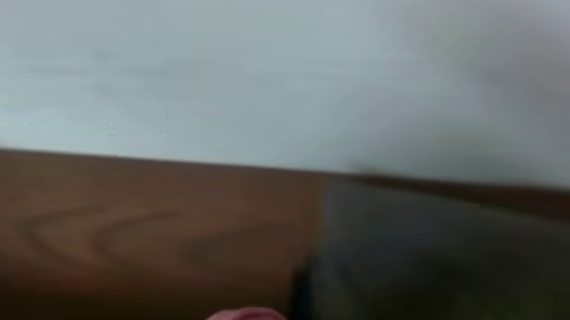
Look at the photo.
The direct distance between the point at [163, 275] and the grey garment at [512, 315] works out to 12.0 inches.
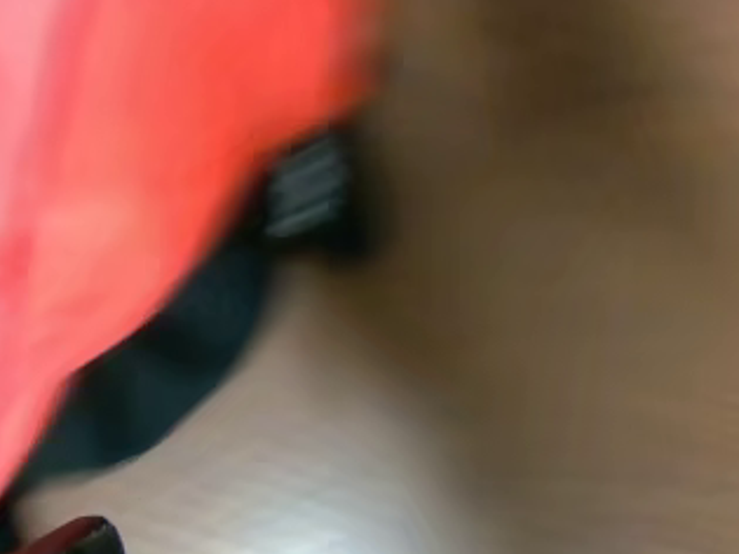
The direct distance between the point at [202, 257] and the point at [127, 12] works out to 2.9 inches.
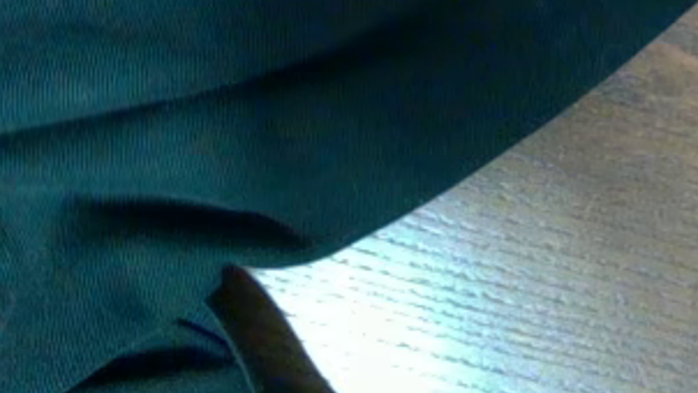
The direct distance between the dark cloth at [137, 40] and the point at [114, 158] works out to 1.1 inches.
